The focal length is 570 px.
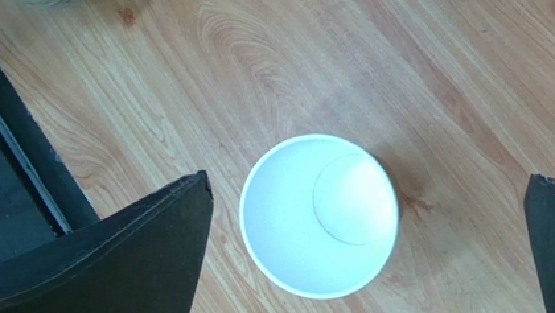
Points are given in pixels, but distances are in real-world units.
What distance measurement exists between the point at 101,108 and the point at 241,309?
0.623 feet

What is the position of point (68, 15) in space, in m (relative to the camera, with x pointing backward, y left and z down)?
(-0.479, 0.164, -0.114)

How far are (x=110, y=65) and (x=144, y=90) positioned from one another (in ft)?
0.12

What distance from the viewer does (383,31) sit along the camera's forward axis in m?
0.38

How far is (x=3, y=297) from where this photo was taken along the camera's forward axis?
0.260 feet

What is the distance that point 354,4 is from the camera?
15.37 inches

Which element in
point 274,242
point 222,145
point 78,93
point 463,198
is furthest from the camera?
point 78,93

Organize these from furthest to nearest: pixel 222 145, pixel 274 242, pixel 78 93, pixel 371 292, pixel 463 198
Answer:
pixel 78 93 → pixel 222 145 → pixel 371 292 → pixel 463 198 → pixel 274 242

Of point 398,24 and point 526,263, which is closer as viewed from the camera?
point 526,263

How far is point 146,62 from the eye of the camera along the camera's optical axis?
1.489ft

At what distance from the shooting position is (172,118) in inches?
17.57

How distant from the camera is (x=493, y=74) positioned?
356 millimetres

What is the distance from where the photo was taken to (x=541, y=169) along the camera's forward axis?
13.67 inches

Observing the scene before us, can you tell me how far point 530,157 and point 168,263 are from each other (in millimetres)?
292

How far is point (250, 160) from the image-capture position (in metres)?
0.42

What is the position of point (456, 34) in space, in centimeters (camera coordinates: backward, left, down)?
(-36.5, -12.0, -8.1)

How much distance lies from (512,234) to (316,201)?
0.13 meters

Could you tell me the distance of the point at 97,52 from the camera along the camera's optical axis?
0.47 meters

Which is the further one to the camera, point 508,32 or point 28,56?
point 28,56

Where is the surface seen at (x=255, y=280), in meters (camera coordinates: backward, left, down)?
(-0.424, 0.014, 0.089)

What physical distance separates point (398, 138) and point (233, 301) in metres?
0.17

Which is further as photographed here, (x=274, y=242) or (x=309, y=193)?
(x=309, y=193)

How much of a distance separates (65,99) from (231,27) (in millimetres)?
153
